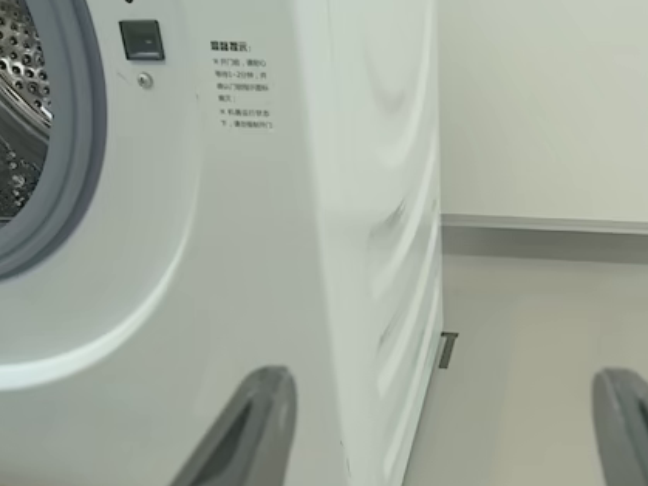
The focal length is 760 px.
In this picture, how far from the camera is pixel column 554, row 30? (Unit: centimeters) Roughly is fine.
102 centimetres
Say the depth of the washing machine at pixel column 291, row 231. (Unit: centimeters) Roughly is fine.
46 centimetres
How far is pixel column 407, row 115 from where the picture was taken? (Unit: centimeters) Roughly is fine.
70 centimetres
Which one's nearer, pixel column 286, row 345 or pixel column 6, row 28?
pixel column 286, row 345
